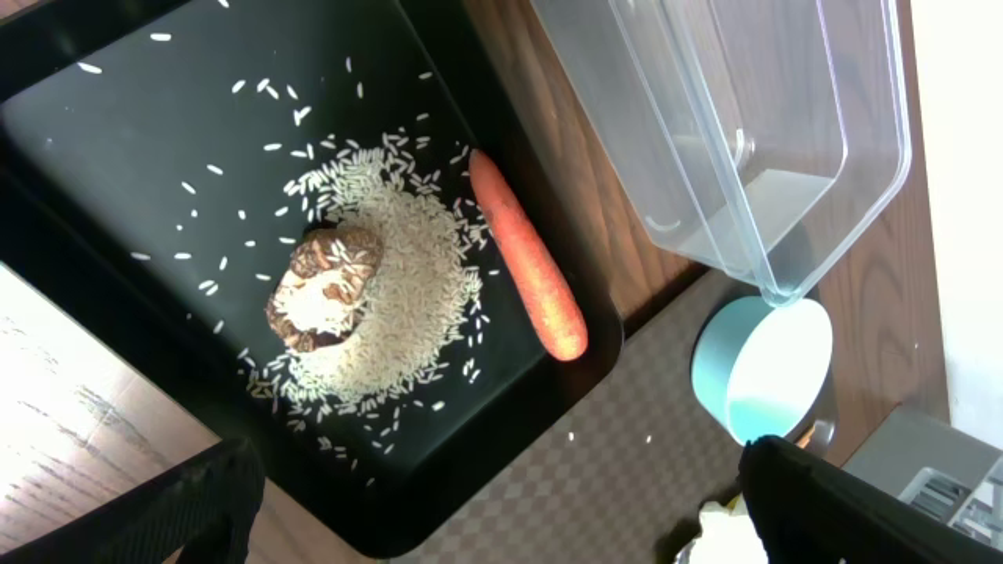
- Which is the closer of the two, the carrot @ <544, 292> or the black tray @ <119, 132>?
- the black tray
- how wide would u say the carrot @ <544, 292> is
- about 0.9 in
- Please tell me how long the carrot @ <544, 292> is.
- about 5.2 in
